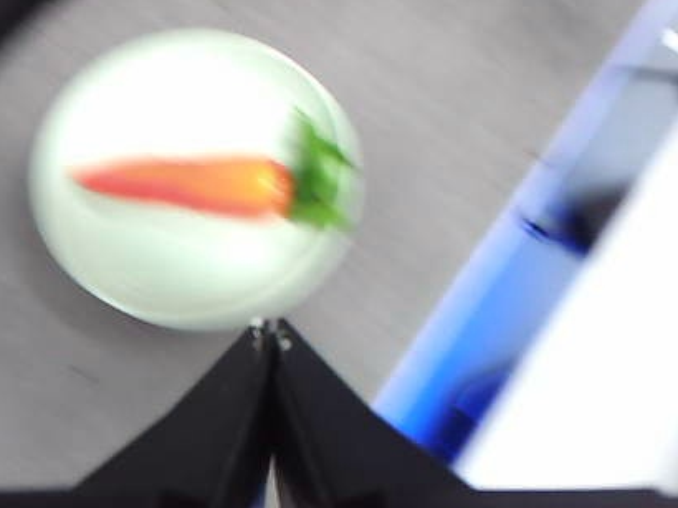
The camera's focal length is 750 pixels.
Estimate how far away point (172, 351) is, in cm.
45.7
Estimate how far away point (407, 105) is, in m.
0.516
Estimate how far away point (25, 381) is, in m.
0.454
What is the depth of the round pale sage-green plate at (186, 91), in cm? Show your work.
Actual span ≈ 20.5 cm
Edge pixels: (195, 30), (195, 328)
Span in pixels = 328 - 30 = 298 px
Depth = focal length * actual span / span in pixels = 750 * 20.5 / 298 = 51.6 cm
